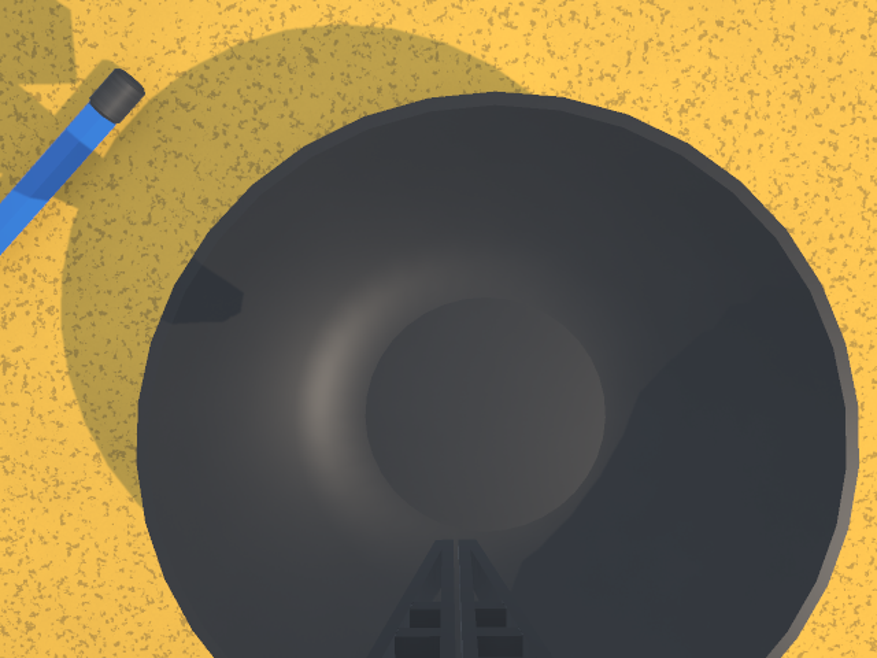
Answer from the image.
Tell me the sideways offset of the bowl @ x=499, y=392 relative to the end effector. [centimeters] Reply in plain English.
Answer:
Something like 1.4cm right.
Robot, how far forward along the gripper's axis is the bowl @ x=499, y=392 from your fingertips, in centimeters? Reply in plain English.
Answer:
Looks like 9.5cm.
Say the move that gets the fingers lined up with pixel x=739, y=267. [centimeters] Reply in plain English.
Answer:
The move is 7.1cm right and 4.6cm up.
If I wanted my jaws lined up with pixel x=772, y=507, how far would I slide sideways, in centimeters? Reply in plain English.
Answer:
For pixel x=772, y=507: 8.4cm right.
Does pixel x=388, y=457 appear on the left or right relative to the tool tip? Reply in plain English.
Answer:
Confirmed: left.
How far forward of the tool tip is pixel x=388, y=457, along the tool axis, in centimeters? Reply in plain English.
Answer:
9.5cm more.
